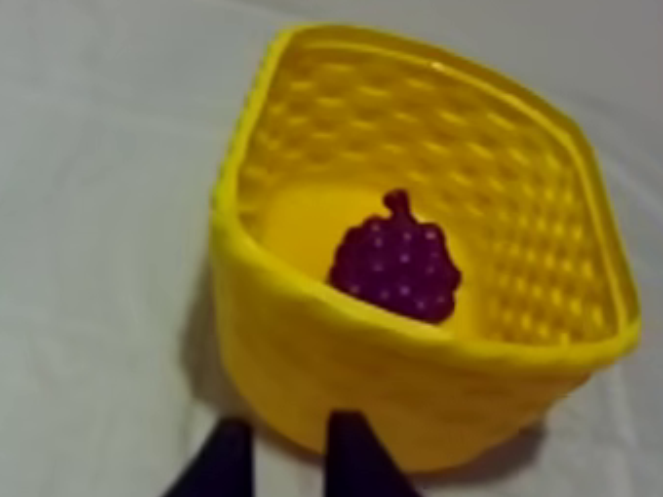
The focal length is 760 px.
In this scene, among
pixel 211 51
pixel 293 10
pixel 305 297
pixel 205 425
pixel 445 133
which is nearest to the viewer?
pixel 305 297

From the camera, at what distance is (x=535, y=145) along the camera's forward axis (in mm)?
404

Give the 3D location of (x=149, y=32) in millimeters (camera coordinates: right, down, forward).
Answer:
(-133, -159, 529)

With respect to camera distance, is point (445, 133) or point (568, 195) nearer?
point (568, 195)

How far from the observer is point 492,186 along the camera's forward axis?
0.424 metres

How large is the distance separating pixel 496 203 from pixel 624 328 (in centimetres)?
15.1

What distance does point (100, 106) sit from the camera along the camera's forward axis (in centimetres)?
45.4

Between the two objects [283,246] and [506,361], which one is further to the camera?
[283,246]

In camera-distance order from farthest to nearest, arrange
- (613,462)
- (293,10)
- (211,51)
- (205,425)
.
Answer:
1. (293,10)
2. (211,51)
3. (613,462)
4. (205,425)

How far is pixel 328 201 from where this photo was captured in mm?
436

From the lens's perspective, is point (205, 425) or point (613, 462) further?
point (613, 462)

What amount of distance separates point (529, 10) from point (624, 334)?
1.347 feet

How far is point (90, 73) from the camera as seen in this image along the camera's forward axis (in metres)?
0.477

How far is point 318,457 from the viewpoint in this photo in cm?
32.1

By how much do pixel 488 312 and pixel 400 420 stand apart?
0.139 m

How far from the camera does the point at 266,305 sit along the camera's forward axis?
257 mm

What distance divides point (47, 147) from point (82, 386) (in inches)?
6.54

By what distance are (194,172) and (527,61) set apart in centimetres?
34.3

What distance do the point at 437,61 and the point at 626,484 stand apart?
24.5 centimetres

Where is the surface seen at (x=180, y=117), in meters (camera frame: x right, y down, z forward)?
(-0.094, -0.082, 0.465)

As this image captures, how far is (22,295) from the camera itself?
1.113 feet

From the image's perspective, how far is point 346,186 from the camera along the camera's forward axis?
17.43 inches

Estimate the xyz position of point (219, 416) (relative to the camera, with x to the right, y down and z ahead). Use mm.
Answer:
(-49, 73, 323)
